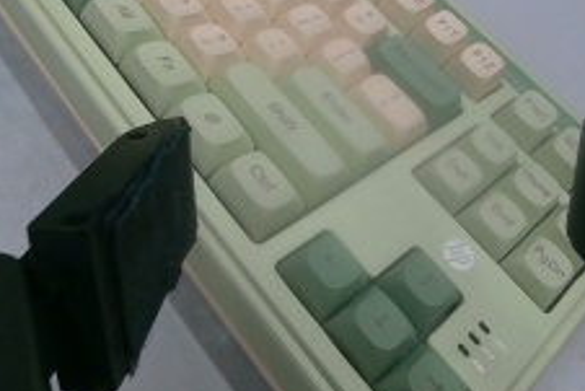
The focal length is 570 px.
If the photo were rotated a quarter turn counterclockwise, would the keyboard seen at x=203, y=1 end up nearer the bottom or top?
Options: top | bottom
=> bottom
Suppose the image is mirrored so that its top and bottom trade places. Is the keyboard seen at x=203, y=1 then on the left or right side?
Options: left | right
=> left
